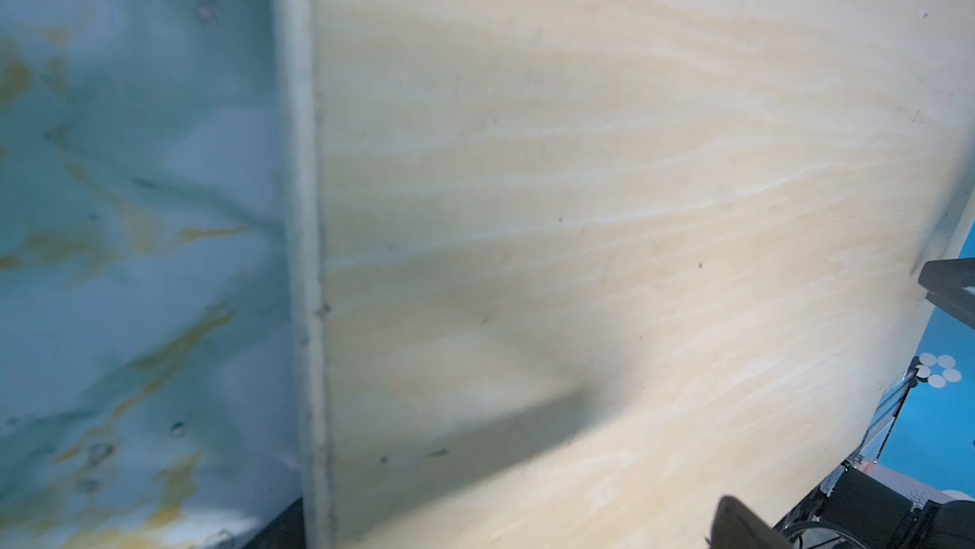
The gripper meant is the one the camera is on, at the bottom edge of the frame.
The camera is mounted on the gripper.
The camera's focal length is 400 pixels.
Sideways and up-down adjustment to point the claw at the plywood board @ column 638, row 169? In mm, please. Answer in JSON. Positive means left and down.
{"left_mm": -28, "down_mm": -71}
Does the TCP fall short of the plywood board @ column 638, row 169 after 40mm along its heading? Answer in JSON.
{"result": false}
